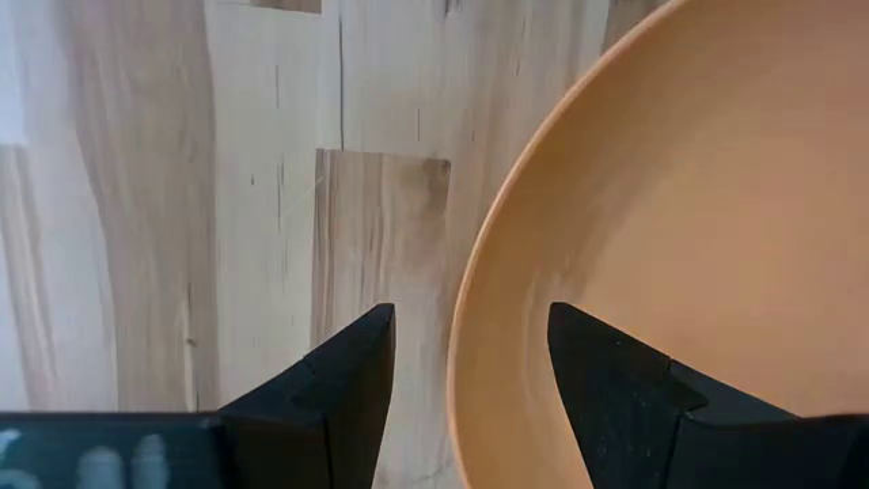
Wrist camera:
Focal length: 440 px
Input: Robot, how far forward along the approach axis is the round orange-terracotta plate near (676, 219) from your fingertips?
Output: ~55mm
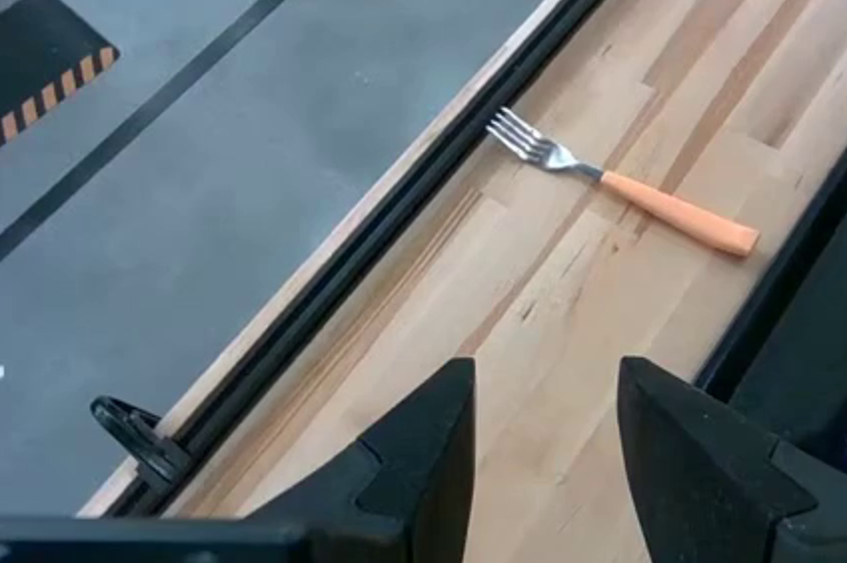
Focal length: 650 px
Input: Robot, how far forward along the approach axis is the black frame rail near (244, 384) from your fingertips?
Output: ~265mm
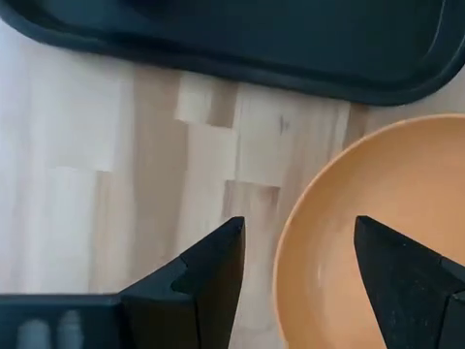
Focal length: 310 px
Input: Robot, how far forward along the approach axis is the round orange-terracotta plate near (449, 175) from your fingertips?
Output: ~147mm
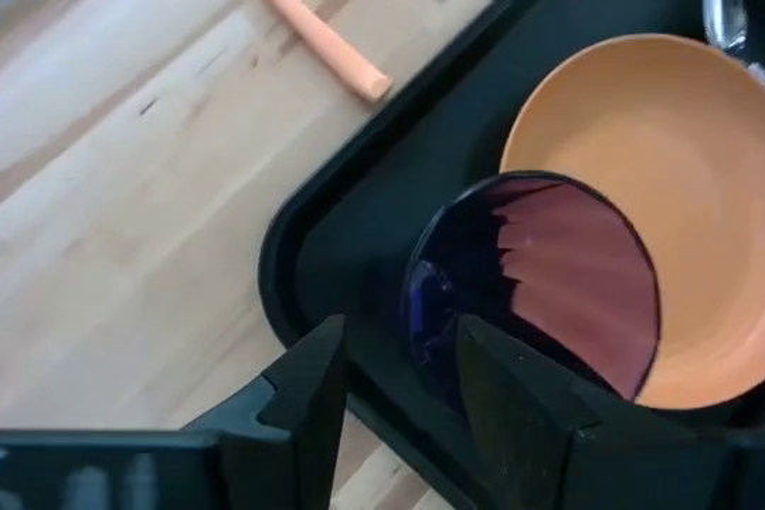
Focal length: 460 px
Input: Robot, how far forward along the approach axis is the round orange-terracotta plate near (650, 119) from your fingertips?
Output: ~261mm
